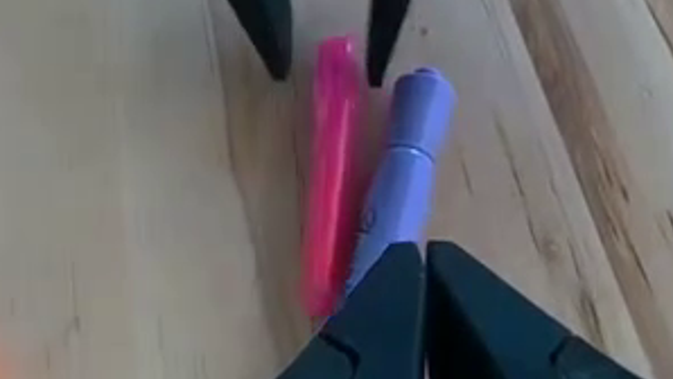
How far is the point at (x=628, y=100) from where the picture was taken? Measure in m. ~0.22 metres
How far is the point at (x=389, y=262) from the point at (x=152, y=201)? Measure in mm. ~137 millimetres
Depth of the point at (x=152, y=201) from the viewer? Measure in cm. ~22 centimetres
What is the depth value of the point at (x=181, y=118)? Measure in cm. ~23 centimetres
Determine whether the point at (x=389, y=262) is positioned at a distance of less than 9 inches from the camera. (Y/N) Y
